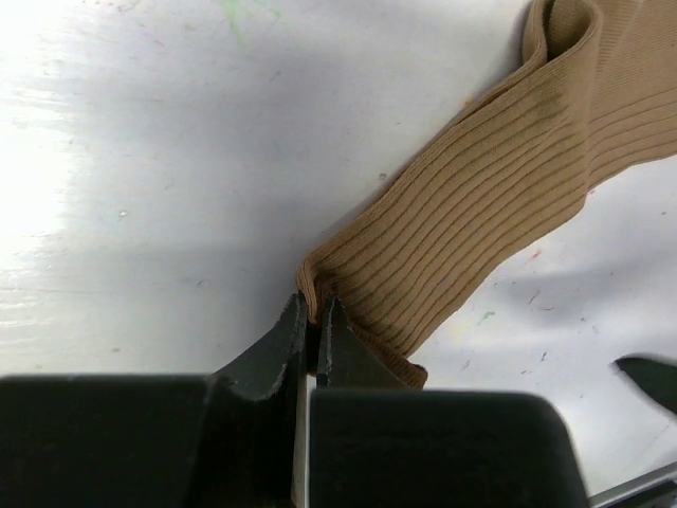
- Which direction, left or right, aligns the end effector with the ribbed tan-brown fabric sock? Tell me briefly.
- Pretty sure it's right.
- How much approach distance remains between the fingertips and the ribbed tan-brown fabric sock? Tell me briefly.
- Looks like 79 millimeters.
